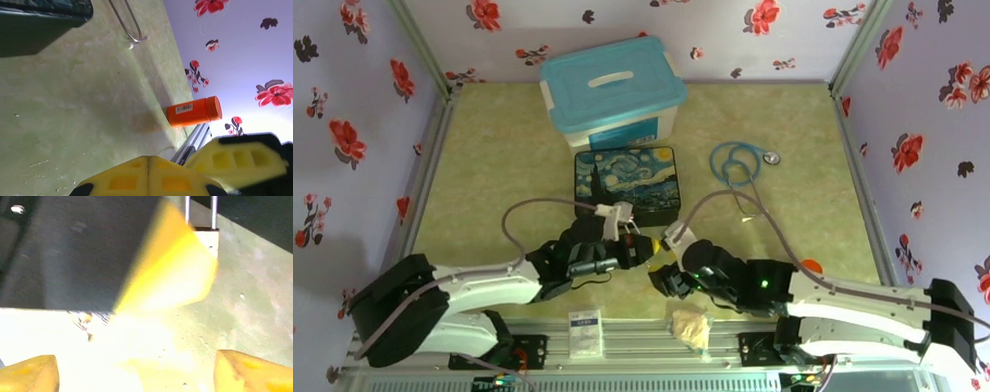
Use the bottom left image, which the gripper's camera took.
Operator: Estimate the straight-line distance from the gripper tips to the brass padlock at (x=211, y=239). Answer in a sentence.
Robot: The fingertips are 161 mm from the brass padlock at (x=211, y=239).
